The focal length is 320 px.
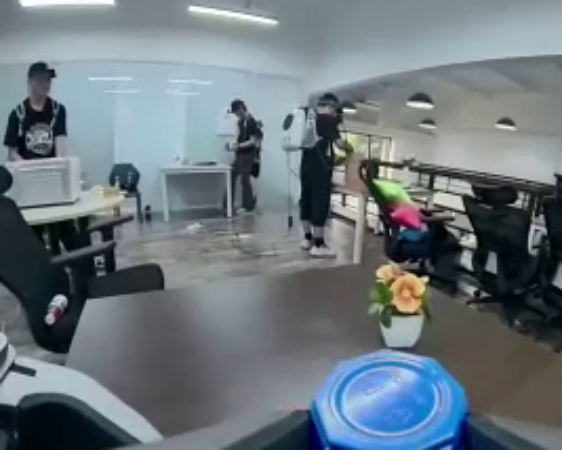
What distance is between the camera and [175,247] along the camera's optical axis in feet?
12.115

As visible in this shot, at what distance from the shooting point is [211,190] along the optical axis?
17.225 ft

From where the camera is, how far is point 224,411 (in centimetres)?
39.4

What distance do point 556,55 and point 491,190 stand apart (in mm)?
1600

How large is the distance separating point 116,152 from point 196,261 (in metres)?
2.685

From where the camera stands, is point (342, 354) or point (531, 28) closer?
point (342, 354)

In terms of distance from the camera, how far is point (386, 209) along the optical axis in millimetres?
2326

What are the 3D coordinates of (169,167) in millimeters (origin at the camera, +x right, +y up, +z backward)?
(-1677, 862, -4960)

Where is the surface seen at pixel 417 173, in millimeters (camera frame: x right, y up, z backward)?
(1489, 614, -3322)

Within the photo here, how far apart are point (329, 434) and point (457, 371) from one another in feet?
1.528

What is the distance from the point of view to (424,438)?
66 mm

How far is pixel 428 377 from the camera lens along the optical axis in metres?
0.084

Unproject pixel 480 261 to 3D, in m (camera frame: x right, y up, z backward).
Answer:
(1.337, -0.233, -1.845)

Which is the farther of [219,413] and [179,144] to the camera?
[179,144]

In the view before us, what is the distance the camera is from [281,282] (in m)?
0.809

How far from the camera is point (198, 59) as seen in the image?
4.955 meters

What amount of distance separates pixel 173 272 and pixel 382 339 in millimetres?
2722

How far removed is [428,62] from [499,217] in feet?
7.967

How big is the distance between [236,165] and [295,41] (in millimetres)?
2429

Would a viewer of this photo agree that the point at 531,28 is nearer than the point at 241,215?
Yes

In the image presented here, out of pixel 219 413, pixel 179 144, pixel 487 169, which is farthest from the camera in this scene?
pixel 179 144

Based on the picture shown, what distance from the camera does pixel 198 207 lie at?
523.9 cm

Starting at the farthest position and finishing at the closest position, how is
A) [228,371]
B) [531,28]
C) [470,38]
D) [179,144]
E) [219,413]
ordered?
[179,144] > [470,38] > [531,28] > [228,371] > [219,413]
